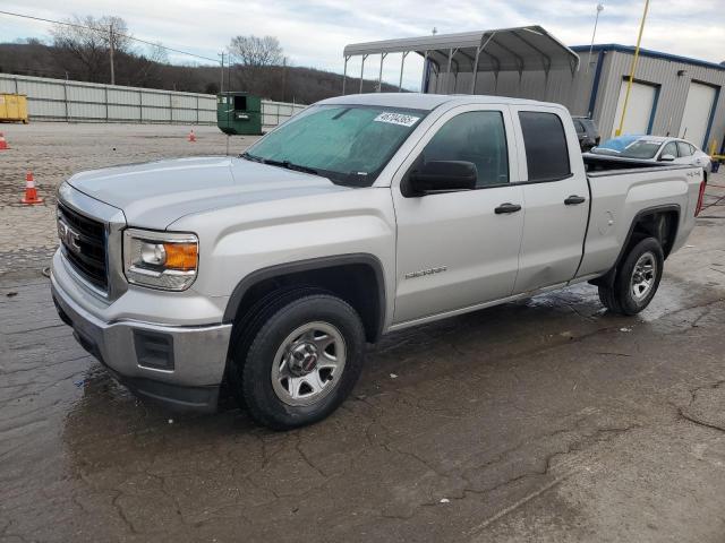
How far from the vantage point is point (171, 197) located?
310 centimetres

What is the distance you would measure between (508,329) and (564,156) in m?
1.63

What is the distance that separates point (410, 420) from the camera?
3.72 m

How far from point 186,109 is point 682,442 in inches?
1758

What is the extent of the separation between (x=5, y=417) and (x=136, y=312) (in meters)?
1.27

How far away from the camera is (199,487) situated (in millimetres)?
2975

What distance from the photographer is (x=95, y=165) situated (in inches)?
583

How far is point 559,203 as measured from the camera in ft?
15.1

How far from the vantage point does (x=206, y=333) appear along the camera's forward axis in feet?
9.62

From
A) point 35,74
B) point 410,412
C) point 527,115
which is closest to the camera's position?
point 410,412

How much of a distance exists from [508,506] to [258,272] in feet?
5.58

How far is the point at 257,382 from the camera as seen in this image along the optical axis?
3.20 metres

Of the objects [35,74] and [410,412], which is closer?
[410,412]

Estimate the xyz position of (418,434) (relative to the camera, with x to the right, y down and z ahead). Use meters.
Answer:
(0.33, 0.97, 3.56)

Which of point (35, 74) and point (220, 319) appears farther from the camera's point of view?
point (35, 74)

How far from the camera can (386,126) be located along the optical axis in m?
4.01

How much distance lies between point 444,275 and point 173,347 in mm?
1849

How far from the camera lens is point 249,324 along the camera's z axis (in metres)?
3.19

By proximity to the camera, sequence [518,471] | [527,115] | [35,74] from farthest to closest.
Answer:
[35,74] > [527,115] > [518,471]

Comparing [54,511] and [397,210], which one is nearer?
[54,511]

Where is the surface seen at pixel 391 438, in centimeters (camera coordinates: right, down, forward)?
(17, 98, 350)

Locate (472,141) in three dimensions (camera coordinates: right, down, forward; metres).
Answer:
(0.77, -0.91, 4.18)

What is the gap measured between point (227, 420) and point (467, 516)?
153cm
